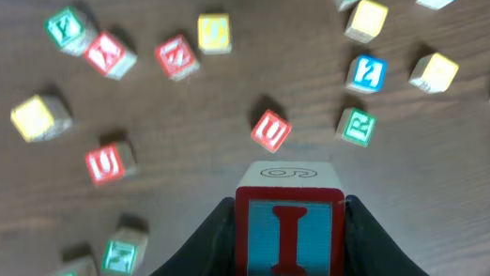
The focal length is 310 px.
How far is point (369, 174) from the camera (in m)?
0.337
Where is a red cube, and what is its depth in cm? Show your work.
Pixel: (273, 129)
Edge pixels: (261, 145), (280, 118)
Apparent size = sqrt((280 - 261)^2 + (145 - 118)^2) = 33 px
Physical size: about 3.2 cm
Depth = focal length * physical size / apparent size = 310 * 3.2 / 33 = 30.1 cm
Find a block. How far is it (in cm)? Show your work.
Pixel: (290, 197)
Edge pixels: (236, 218), (344, 218)
Apparent size = 344 - 236 = 108 px
Physical size: about 2.9 cm
Depth = focal length * physical size / apparent size = 310 * 2.9 / 108 = 8.3 cm
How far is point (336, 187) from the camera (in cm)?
8.4
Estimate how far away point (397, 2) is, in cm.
34.5
